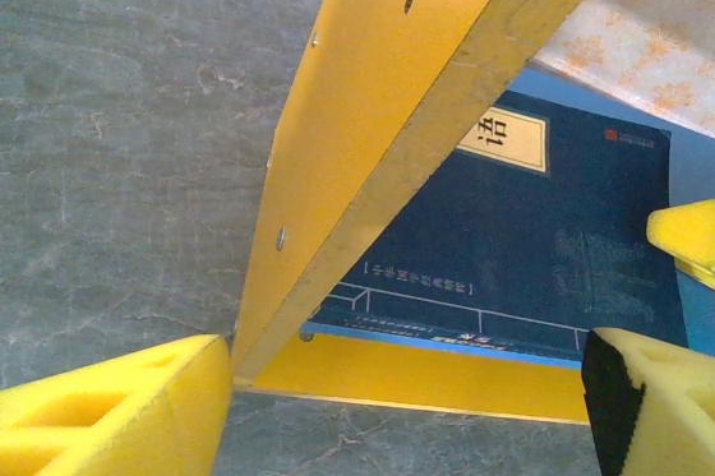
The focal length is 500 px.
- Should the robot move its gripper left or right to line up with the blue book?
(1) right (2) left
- (1)
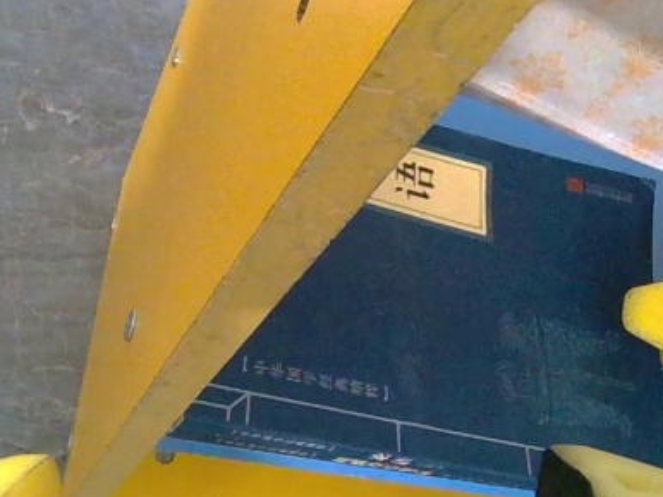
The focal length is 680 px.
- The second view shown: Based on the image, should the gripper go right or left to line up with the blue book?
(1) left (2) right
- (2)
